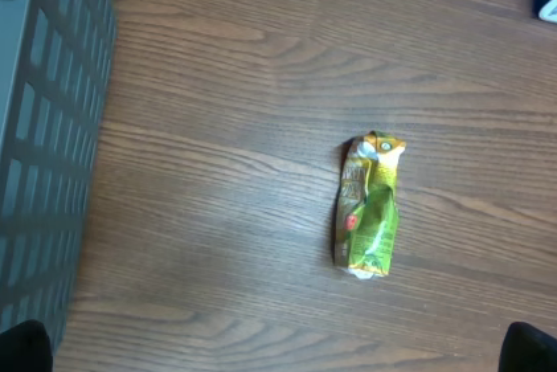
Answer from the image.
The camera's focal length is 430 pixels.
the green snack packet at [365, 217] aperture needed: 6 centimeters.
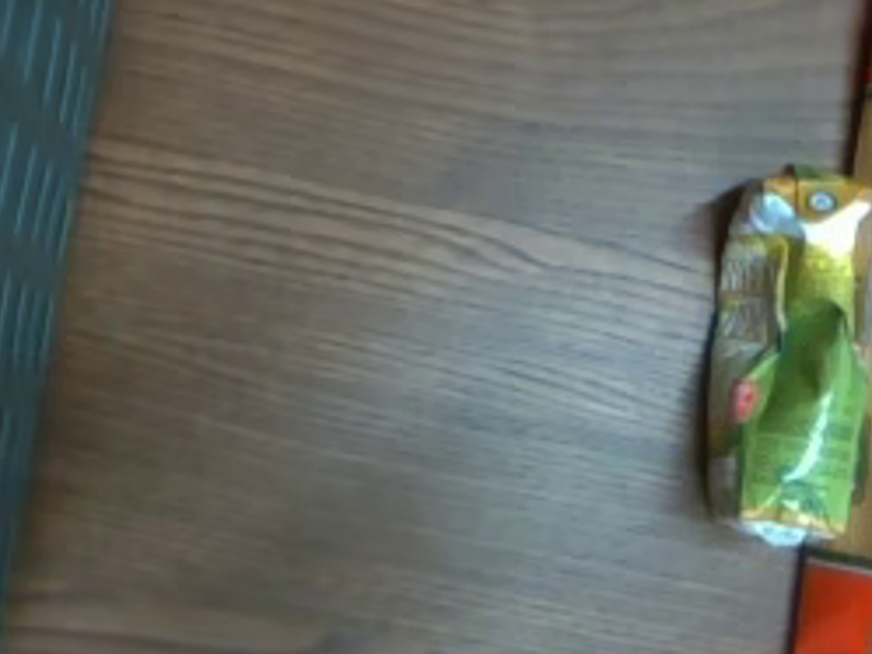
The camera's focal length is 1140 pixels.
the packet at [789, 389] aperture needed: 5 centimeters.
